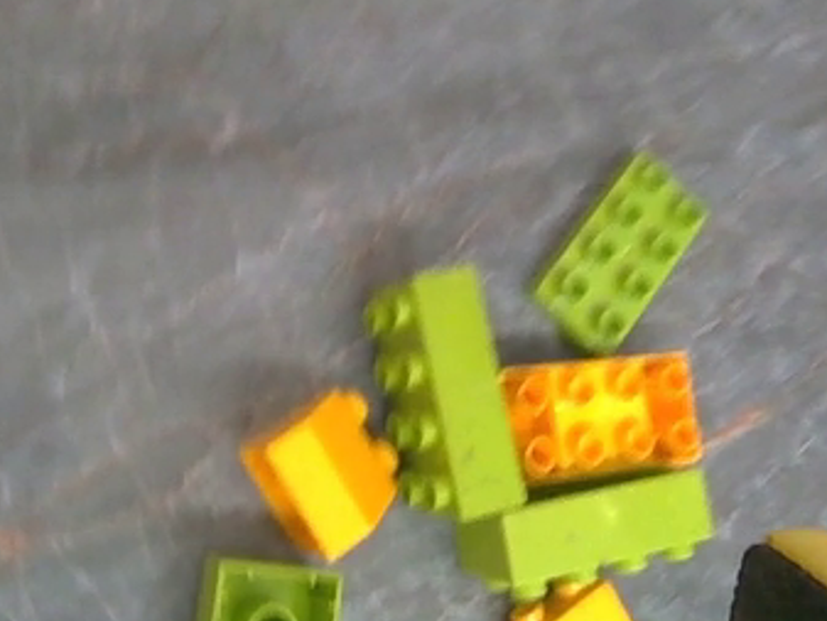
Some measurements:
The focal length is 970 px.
**Would it be false to say the small orange brick at pixel (320, 470) is to the right of the orange studded brick at pixel (602, 413) from the camera's view?**
yes

**Seen through the front of a slide of this image, which side holds the orange studded brick at pixel (602, 413), right or left?**
right

**If the robot collected items in top-down order as shown in the photo, which of the small orange brick at pixel (320, 470) or the tilted green brick at pixel (622, 254) would be collected later?**
the small orange brick

**If the small orange brick at pixel (320, 470) and the tilted green brick at pixel (622, 254) traded places in a tray, with the small orange brick at pixel (320, 470) moving to where the tilted green brick at pixel (622, 254) is, which way in the image would the small orange brick at pixel (320, 470) move, right or left?**
right

**With the camera turned upside down around its lens axis, which side of the long green brick at pixel (450, 391) would the tilted green brick at pixel (622, 254) be on, left or right?**
left

